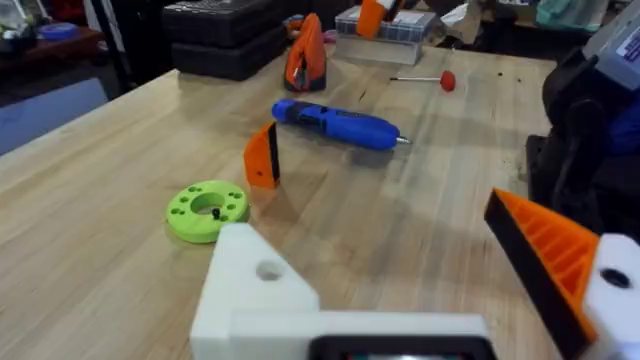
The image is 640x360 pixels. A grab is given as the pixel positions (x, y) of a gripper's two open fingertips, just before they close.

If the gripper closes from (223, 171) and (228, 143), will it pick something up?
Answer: No

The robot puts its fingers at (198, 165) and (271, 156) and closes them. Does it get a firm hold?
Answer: No

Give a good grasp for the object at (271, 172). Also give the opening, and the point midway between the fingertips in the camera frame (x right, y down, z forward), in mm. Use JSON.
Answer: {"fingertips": [[240, 149], [283, 146]], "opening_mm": 51, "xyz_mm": [-66, -42, 436]}

